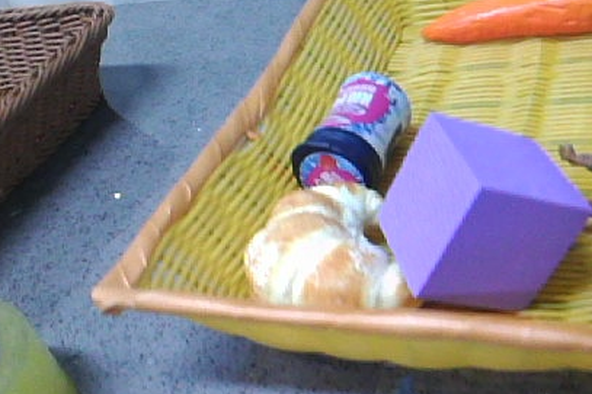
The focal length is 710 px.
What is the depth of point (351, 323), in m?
0.262
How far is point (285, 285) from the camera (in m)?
0.308
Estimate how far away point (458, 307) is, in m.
0.320
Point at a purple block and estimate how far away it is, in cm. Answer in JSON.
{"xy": [482, 214], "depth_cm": 27.9}
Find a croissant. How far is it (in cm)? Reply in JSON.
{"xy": [312, 258], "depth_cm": 31.0}
